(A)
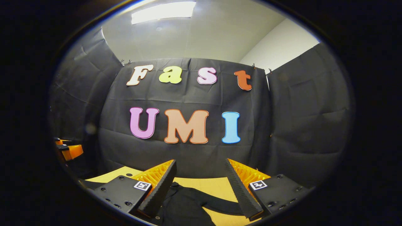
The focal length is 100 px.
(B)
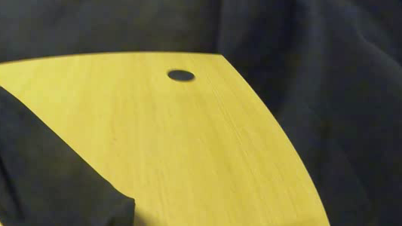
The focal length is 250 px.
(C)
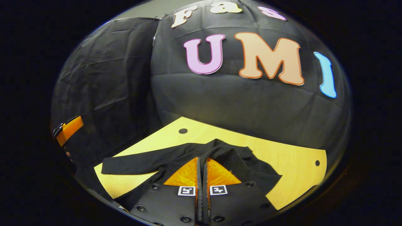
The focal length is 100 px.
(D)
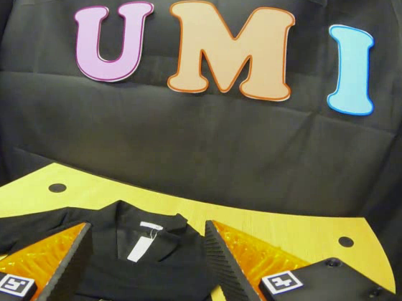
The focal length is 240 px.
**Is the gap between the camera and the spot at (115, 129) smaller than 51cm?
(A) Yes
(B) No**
(B)

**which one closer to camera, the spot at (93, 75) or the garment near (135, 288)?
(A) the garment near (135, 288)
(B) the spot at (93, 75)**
(A)

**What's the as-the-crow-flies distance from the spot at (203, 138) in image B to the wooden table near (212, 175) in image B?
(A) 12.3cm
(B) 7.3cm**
(B)

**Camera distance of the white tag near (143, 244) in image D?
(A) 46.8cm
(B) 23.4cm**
(A)

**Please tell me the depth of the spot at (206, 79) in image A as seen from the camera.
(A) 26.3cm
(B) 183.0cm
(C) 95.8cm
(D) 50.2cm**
(C)

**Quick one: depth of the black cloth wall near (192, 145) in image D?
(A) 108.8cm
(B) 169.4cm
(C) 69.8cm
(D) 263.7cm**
(C)

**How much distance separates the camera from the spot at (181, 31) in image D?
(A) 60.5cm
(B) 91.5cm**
(A)

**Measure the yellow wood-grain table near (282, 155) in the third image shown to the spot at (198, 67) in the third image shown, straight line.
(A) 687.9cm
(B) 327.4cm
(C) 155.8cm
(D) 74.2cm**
(D)

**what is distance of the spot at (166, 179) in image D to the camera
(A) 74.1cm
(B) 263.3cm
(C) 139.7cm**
(A)

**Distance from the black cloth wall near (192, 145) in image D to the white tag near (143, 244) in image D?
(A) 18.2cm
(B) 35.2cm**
(B)

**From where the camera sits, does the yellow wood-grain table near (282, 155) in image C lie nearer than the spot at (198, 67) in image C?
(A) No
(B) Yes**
(B)

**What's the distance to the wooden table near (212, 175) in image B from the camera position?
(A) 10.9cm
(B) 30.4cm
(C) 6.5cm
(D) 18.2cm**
(B)

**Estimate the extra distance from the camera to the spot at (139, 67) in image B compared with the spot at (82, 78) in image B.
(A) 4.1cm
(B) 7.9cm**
(B)

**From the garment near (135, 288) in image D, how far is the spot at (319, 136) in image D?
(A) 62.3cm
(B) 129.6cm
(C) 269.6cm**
(A)

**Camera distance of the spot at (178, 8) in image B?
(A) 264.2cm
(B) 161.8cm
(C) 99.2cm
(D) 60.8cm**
(D)

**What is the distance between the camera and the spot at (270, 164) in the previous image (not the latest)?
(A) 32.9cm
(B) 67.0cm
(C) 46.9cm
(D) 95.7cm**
(A)

